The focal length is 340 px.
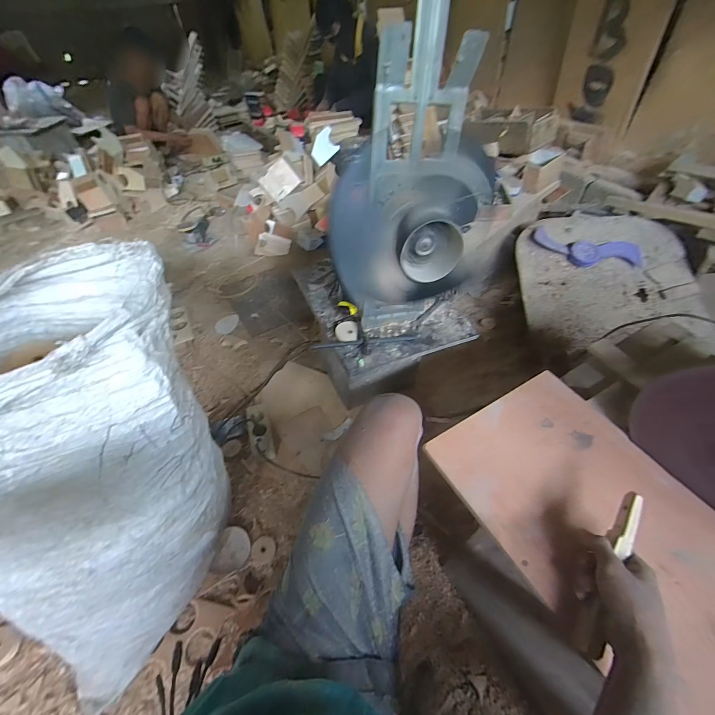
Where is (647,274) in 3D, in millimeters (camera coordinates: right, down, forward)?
(1021, -292, 1207)

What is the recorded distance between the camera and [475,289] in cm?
145.7

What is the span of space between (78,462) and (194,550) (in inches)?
12.18

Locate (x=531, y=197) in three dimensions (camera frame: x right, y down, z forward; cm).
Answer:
(70.7, -65.0, 139.4)

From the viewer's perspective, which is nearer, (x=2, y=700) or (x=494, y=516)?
(x=494, y=516)

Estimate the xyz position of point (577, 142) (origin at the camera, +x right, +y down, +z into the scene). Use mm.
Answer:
(1374, -1346, 2140)

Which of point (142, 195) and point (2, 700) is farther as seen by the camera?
point (142, 195)

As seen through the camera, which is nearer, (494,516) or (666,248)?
(494,516)

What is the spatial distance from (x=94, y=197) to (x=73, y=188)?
6.40 inches

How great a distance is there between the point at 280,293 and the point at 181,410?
106.1cm

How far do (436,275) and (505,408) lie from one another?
0.262m

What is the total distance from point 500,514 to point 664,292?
1.183 meters

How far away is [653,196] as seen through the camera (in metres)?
1.732

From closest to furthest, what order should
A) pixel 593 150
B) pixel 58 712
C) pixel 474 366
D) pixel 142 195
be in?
1. pixel 58 712
2. pixel 474 366
3. pixel 593 150
4. pixel 142 195

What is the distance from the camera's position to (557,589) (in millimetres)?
415

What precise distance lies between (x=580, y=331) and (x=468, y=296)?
0.430 m

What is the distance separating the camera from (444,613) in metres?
0.656

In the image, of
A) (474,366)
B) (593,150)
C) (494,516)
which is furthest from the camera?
(593,150)

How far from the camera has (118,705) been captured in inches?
23.74

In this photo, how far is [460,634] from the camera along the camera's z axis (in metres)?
0.629

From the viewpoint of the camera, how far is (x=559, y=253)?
49.98 inches

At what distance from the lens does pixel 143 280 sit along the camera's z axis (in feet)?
1.209

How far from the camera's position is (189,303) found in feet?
4.764
